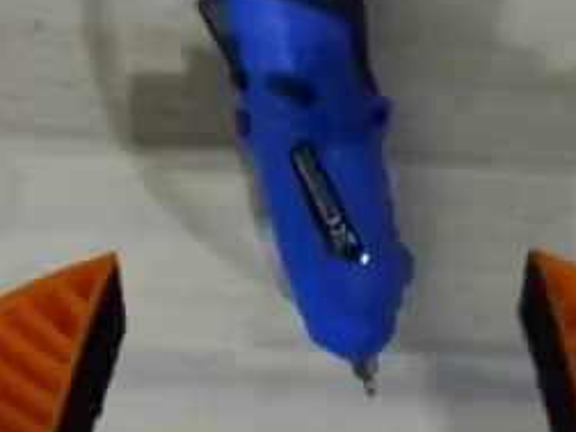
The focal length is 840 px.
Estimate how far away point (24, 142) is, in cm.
32.7
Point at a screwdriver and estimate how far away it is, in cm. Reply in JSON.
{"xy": [296, 140], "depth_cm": 28.8}
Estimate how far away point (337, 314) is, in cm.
31.4
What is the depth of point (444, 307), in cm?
36.5
